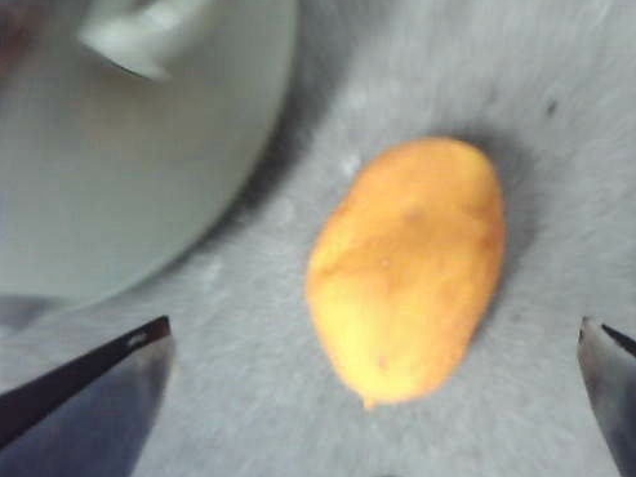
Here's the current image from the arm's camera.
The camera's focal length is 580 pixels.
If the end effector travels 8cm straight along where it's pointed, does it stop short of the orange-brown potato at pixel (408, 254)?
Nope
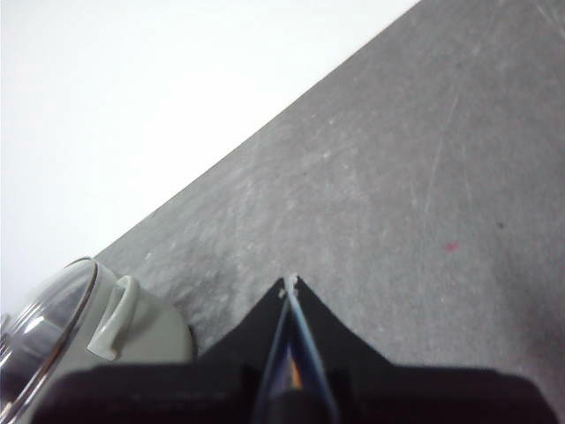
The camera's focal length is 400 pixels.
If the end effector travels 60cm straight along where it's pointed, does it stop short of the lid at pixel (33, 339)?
Nope
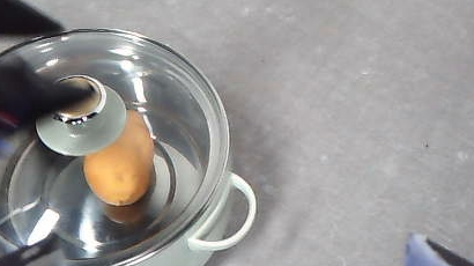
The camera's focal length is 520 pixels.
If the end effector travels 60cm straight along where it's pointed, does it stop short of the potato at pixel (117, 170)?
Nope
